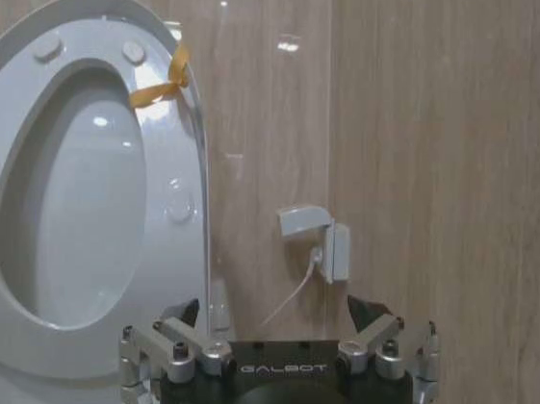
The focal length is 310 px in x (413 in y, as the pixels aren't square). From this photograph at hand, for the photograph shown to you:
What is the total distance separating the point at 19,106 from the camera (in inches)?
17.62

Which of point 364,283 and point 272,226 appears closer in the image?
point 364,283

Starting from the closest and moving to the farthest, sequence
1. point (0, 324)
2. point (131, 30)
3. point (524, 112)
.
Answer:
point (524, 112) → point (0, 324) → point (131, 30)

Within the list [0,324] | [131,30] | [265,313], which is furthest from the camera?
[265,313]

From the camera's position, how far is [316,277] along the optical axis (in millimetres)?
774

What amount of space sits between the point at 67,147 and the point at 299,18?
1.975 feet

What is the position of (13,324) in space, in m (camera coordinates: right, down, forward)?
(-0.334, 0.120, 0.391)

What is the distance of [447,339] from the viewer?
388 mm

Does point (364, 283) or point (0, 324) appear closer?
point (0, 324)

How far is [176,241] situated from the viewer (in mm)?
414

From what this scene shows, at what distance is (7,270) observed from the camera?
41.9cm

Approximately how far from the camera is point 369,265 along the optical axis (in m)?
0.605

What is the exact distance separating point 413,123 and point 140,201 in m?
0.436

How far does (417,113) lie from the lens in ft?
1.550

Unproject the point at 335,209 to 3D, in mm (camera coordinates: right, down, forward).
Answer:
(165, 13, 784)

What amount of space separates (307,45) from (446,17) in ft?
1.463

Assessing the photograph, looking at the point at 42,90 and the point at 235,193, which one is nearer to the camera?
the point at 42,90

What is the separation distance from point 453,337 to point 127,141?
1.679ft

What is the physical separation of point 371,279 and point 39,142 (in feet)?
1.941

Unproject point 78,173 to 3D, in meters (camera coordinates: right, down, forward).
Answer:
(-0.304, -0.034, 0.485)

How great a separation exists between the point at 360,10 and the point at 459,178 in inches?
17.16

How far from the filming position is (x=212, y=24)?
78.7cm

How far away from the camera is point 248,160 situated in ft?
2.558
